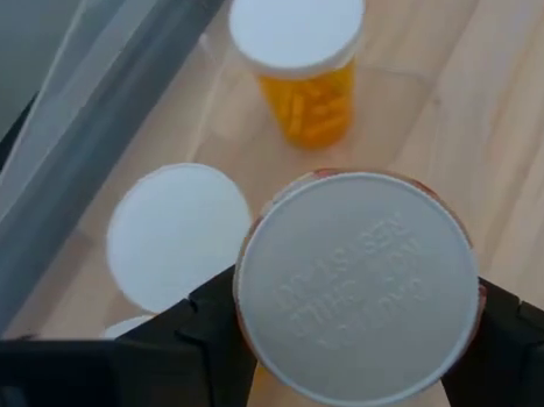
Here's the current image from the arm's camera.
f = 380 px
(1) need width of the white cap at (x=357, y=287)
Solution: Just about 3.9 centimetres.
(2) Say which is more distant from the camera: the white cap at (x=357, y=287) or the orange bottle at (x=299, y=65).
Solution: The orange bottle is more distant.
